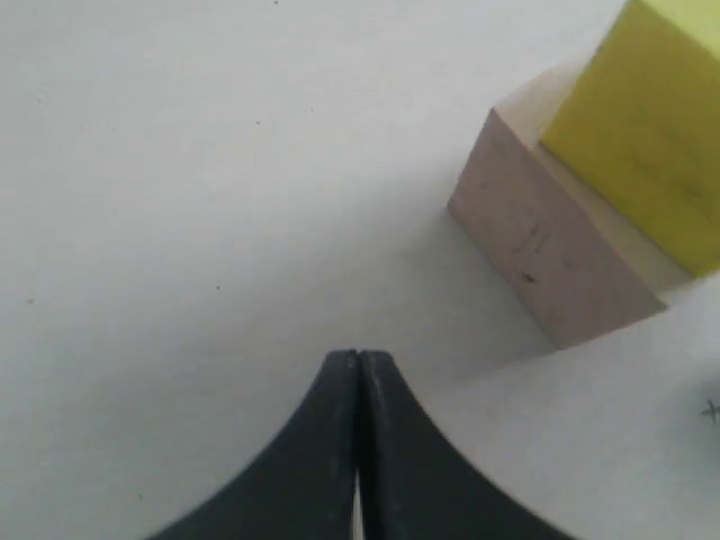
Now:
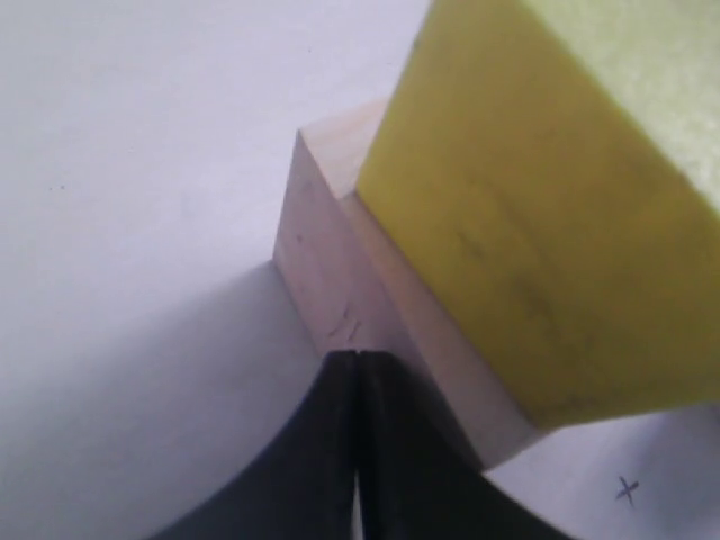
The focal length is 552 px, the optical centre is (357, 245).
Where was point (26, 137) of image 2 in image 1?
[306, 72]
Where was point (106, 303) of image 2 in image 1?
[345, 189]
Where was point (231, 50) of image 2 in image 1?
[452, 20]
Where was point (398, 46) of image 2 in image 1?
[591, 26]
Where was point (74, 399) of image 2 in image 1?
[320, 245]
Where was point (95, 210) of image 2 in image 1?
[344, 127]
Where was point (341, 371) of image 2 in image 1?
on the gripper
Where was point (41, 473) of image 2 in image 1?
[296, 284]
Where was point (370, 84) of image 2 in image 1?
[560, 56]
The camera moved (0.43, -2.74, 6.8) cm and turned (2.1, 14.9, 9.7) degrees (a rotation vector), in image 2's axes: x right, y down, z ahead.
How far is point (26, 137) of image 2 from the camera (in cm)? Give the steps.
Same point in image 1: (306, 72)
Lens distortion: small
With the camera's turn undone = (306, 72) rotated by (-2.1, -14.9, -9.7) degrees = (127, 107)
Shift in x = 127 - 26 = 101 px
Pixels from centre = 127 - 357 = -230 px
Depth = (focal length * move right - pixels from centre * move ahead) / shift = (552 * 0.43 - (-230) * 6.8) / 101 = (237.36 - (-1564)) / 101 = 1801.36 / 101 = 17.8 cm
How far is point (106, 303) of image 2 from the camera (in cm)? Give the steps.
Same point in image 1: (345, 189)
Lens distortion: small
With the camera's turn undone = (345, 189) rotated by (-2.1, -14.9, -9.7) degrees = (190, 223)
Shift in x = 190 - 106 = 84 px
Pixels from centre = 190 - 357 = -167 px
Depth = (focal length * move right - pixels from centre * move ahead) / shift = (552 * 0.43 - (-167) * 6.8) / 84 = (237.36 - (-1135.6)) / 84 = 1372.96 / 84 = 16.3 cm
